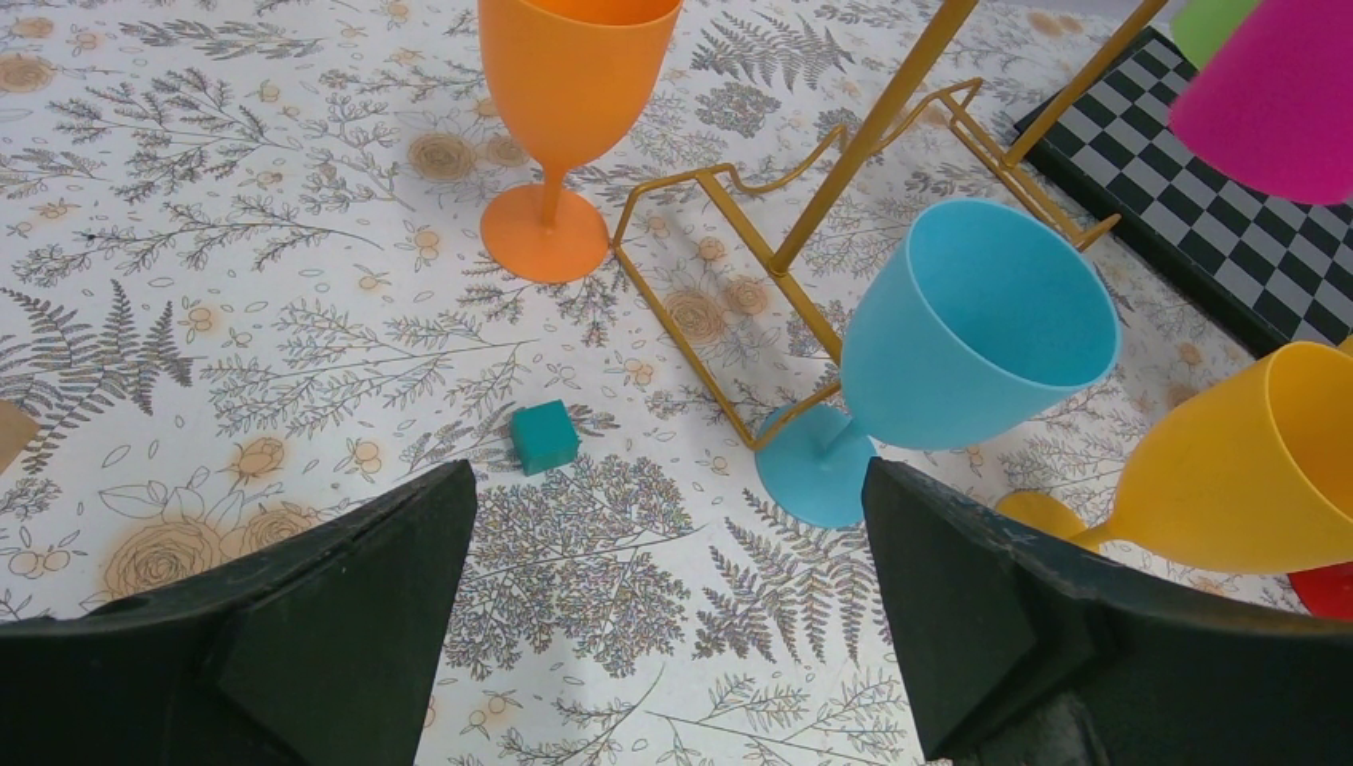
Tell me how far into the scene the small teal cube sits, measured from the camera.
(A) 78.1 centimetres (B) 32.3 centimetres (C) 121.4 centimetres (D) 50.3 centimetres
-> B
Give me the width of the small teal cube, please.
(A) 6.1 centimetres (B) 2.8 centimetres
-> B
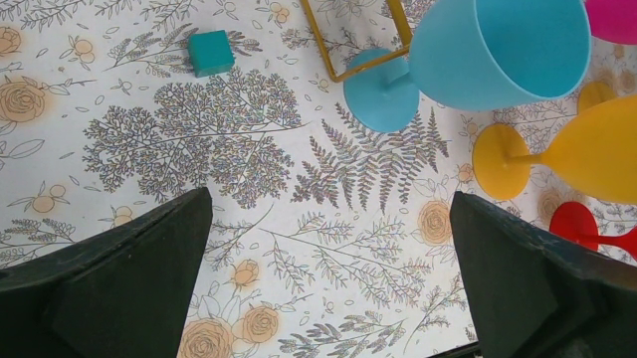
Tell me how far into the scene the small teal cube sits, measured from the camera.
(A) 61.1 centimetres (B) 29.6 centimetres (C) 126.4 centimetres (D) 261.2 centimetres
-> B
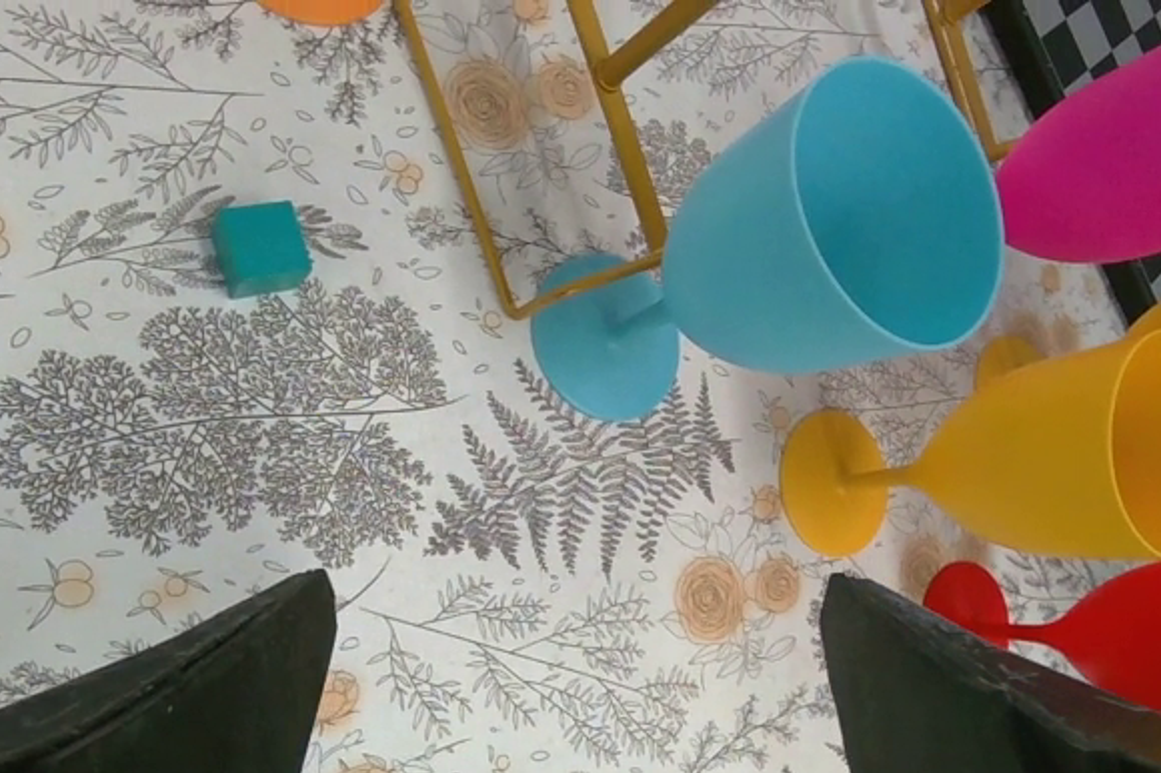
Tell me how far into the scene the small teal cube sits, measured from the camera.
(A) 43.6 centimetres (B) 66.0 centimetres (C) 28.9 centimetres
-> C
